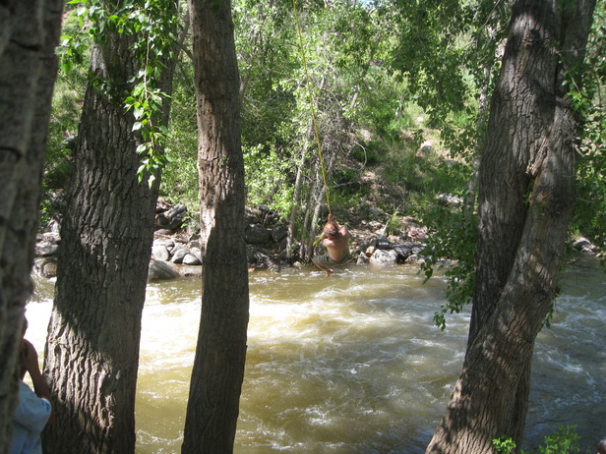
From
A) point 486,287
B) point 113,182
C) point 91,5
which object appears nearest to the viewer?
point 91,5

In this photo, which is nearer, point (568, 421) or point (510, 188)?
point (510, 188)

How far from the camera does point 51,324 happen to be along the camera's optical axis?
4257 mm

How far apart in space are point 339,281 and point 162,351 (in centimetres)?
615

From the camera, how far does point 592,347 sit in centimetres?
979

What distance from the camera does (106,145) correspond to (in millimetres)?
4139

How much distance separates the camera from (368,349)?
32.3 feet

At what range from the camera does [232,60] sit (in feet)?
13.7

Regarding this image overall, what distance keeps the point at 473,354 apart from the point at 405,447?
2525 mm

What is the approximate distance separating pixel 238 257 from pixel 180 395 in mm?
4183

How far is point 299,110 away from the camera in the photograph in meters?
14.2

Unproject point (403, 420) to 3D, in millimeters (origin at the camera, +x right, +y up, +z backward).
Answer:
(1301, -2495, -7287)

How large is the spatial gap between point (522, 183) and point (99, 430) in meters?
3.88

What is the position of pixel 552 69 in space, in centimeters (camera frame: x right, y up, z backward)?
(204, 129, -463)

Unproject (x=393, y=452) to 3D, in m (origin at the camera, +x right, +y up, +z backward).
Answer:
(1.04, -2.60, -6.49)

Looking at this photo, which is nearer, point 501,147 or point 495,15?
point 501,147

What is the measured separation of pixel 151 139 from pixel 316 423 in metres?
4.89

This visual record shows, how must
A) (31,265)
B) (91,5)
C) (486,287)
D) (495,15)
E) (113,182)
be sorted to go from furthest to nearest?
(495,15) → (486,287) → (113,182) → (91,5) → (31,265)

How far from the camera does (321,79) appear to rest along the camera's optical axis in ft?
46.0

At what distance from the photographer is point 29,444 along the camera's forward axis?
123 inches

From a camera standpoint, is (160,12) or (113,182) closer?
(160,12)

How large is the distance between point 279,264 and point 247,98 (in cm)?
475

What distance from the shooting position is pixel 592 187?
4.58 metres
